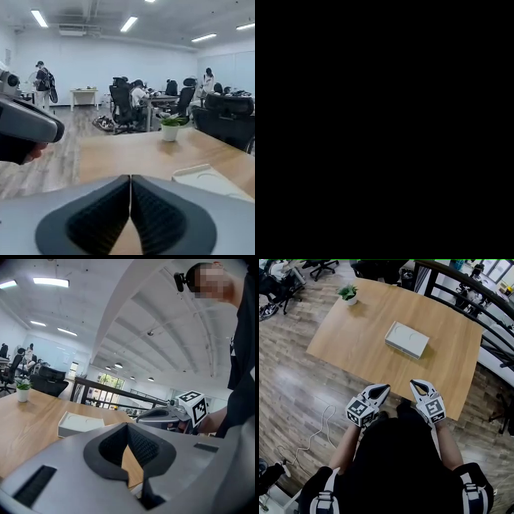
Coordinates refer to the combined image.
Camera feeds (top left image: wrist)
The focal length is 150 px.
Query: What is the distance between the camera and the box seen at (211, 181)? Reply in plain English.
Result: About 0.40 meters.
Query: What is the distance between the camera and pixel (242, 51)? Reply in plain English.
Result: About 4.10 meters.
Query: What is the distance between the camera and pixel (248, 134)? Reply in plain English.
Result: About 0.93 meters.
